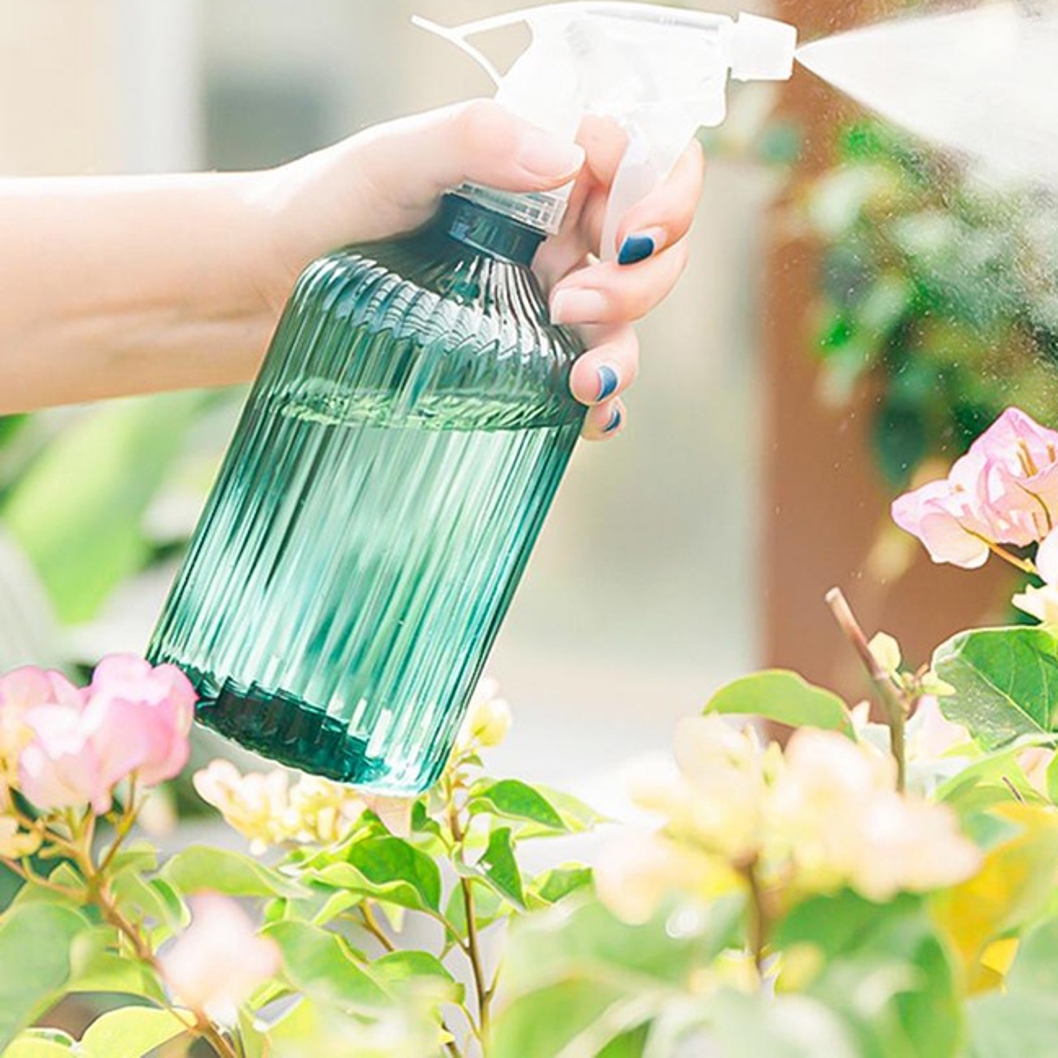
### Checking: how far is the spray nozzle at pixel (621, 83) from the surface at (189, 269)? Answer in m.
0.238

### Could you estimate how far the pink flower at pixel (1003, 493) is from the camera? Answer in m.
0.655

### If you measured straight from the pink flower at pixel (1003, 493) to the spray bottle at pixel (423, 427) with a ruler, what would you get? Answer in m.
0.178

